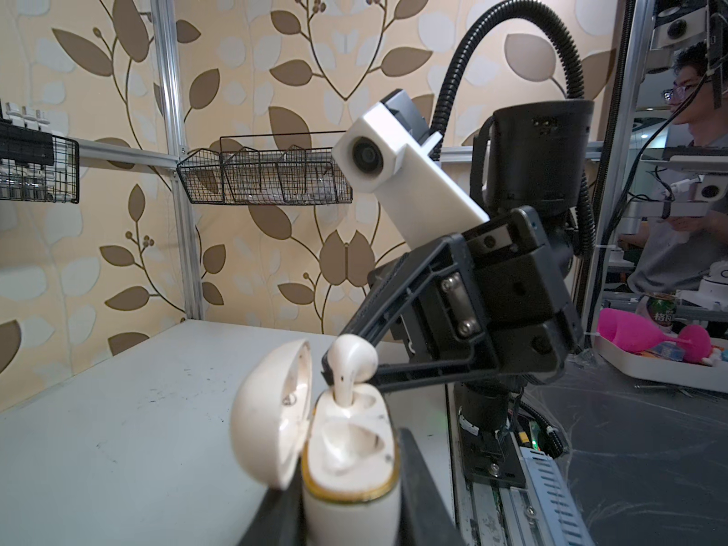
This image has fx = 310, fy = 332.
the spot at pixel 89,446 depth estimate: 0.411 m
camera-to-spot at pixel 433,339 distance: 0.158 m
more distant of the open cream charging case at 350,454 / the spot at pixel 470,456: the spot at pixel 470,456
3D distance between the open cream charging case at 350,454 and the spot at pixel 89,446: 0.546 m
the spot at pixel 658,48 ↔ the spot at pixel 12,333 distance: 1.227 m
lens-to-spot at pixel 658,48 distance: 0.558 m
